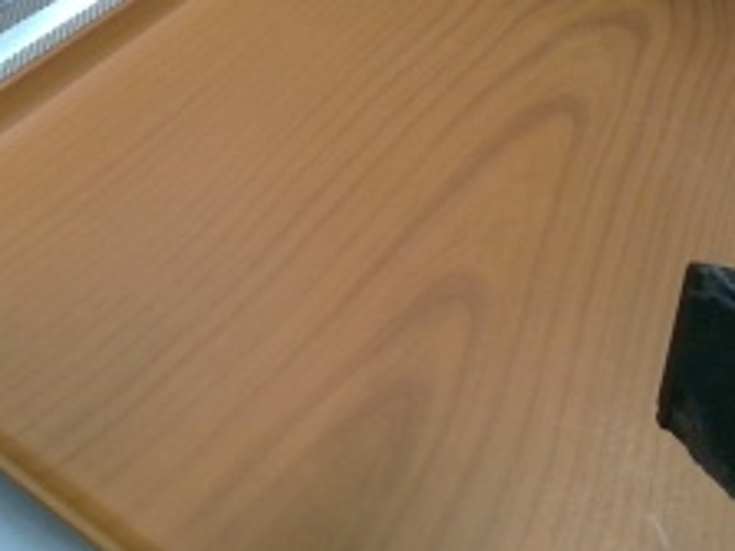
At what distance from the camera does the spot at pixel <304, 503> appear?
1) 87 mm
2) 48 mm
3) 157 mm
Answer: 3) 157 mm
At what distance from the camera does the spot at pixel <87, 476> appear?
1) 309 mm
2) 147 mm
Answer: 2) 147 mm
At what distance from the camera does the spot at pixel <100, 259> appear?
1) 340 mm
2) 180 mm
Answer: 2) 180 mm
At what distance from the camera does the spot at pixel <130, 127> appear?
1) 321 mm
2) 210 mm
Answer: 2) 210 mm
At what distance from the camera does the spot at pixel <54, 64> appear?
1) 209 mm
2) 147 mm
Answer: 1) 209 mm
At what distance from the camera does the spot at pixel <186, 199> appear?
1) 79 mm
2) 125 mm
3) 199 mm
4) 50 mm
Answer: 3) 199 mm
